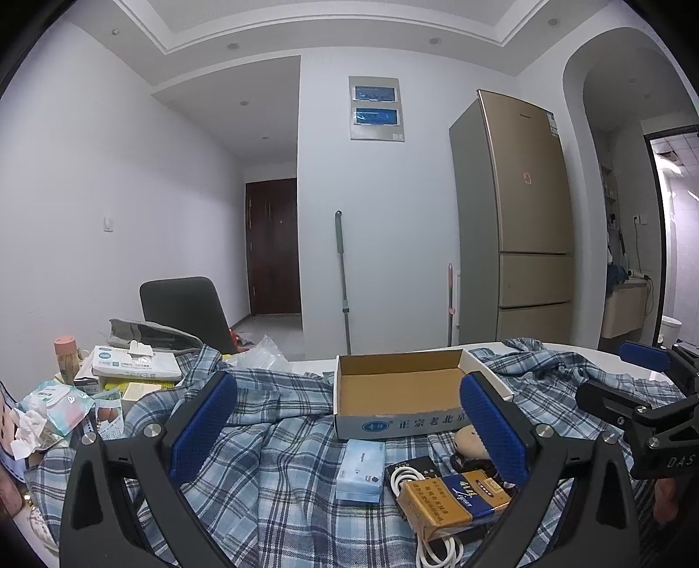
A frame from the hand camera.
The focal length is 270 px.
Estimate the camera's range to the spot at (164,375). 35.8 cm
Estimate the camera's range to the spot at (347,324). 152.3 cm
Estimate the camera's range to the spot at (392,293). 152.9 cm
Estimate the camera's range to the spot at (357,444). 25.4 cm
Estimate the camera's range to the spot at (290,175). 384.8 cm
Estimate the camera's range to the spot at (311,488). 20.3 cm
